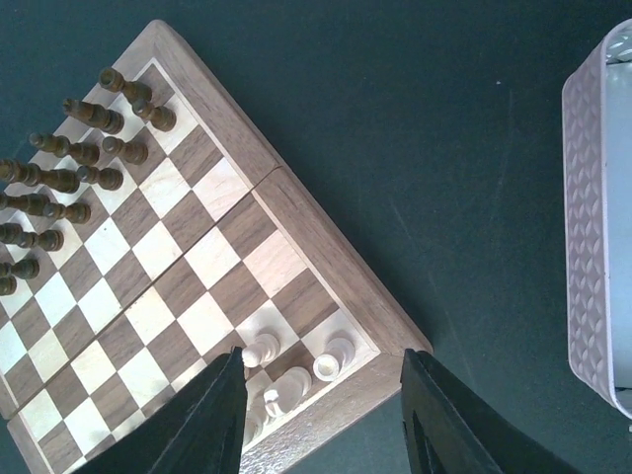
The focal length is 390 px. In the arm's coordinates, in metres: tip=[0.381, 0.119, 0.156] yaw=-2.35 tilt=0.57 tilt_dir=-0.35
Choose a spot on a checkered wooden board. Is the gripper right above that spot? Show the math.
Checkered wooden board: pixel (174, 197)
Spot straight below the gripper: (379, 310)
Offset right in the image ~ -0.131 m
Offset up in the image ~ 0.070 m
Image right, in the arm's axes = (cos(yaw), sin(yaw)) = (cos(-2.35), sin(-2.35)) = (-0.703, -0.711)
Image up, in the arm's axes = (-sin(yaw), cos(yaw)) = (0.711, -0.703)
Move = offset right * image right + offset up * image up = -0.131 * (-0.703, -0.711) + 0.070 * (0.711, -0.703) = (0.142, 0.044) m
Target = tip + move = (0.381, 0.119) + (0.142, 0.044) = (0.523, 0.163) m
Distance to move = sqrt(0.142**2 + 0.044**2) = 0.149 m
Lined up (within 0.02 m)? 0.149 >= 0.02, so no
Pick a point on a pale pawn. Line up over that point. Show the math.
Pale pawn: pixel (264, 350)
Spot straight below the gripper: (379, 310)
Offset right in the image ~ -0.062 m
Offset up in the image ~ -0.022 m
Image right, in the arm's axes = (cos(yaw), sin(yaw)) = (cos(-2.35), sin(-2.35)) = (-0.703, -0.711)
Image up, in the arm's axes = (-sin(yaw), cos(yaw)) = (0.711, -0.703)
Move = offset right * image right + offset up * image up = -0.062 * (-0.703, -0.711) + (-0.022) * (0.711, -0.703) = (0.028, 0.060) m
Target = tip + move = (0.381, 0.119) + (0.028, 0.060) = (0.409, 0.179) m
Distance to move = sqrt(0.028**2 + 0.060**2) = 0.066 m
Already lined up (within 0.02 m)? 0.066 >= 0.02, so no
